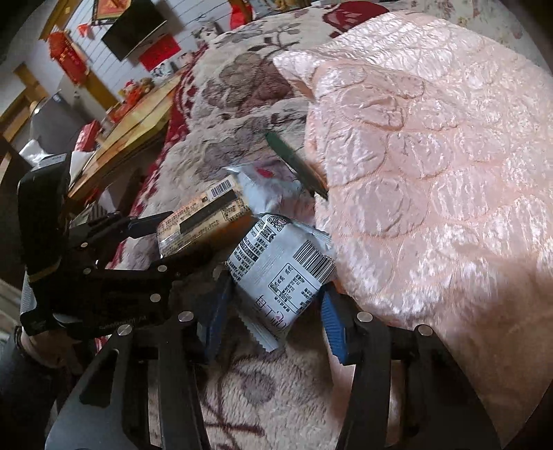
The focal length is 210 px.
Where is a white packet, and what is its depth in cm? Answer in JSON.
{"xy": [283, 261], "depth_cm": 10.3}
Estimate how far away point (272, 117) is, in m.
0.25
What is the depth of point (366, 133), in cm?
8.5
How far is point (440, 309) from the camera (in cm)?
6.5
